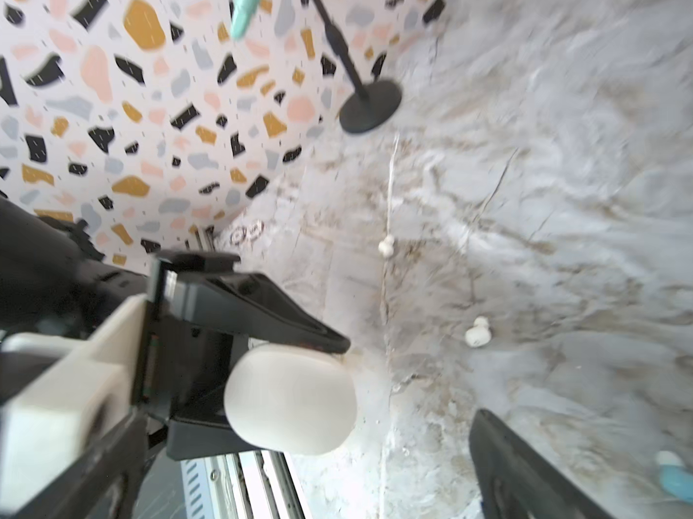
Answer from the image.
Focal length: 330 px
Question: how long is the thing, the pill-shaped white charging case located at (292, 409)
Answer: 5.7 centimeters

